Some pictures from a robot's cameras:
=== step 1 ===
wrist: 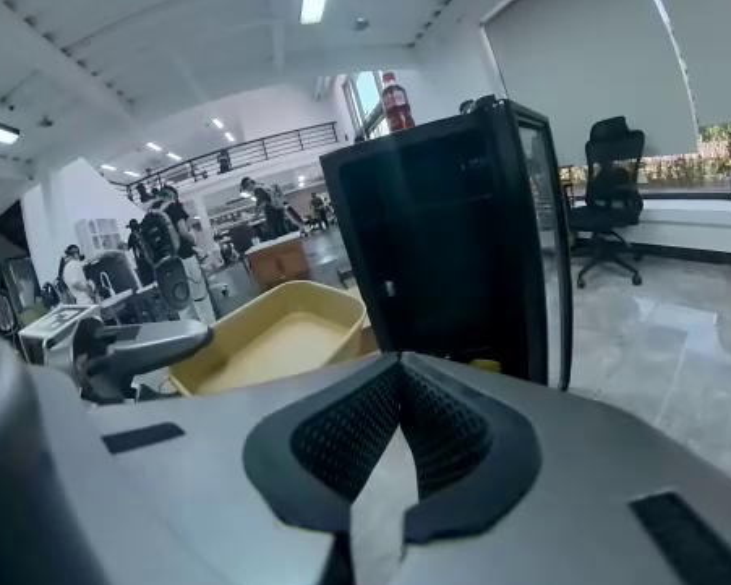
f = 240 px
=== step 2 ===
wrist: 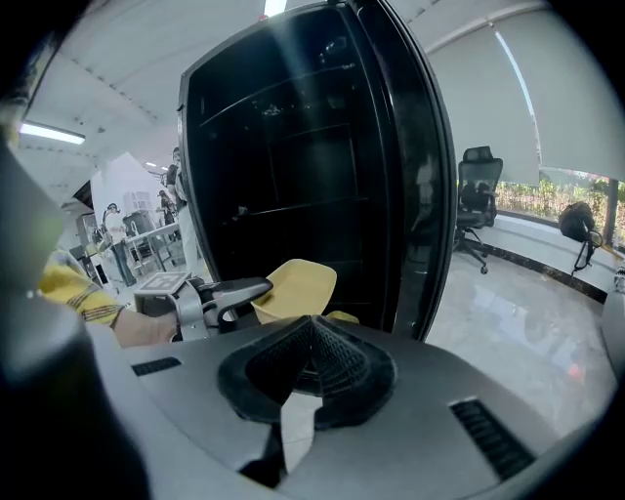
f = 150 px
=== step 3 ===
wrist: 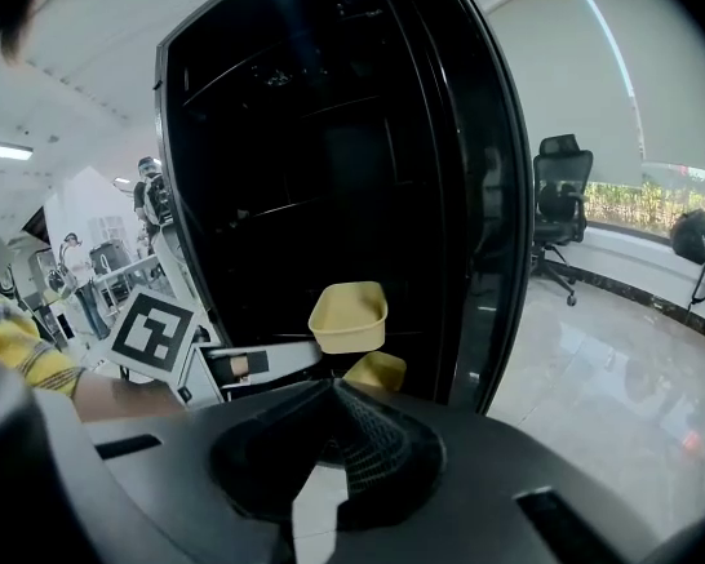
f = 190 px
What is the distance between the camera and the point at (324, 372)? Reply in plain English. Looks like 42.3 centimeters.
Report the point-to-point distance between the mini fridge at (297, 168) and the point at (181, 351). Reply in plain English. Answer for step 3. 37.6 centimeters
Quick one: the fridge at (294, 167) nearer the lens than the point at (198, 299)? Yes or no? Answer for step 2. No.
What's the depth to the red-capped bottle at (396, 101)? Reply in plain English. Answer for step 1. 37.2 centimeters or so.
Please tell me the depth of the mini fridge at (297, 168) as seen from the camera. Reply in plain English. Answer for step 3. Maybe 35.4 centimeters.
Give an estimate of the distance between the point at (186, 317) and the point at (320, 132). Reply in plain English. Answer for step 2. It comes to 42.4 centimeters.
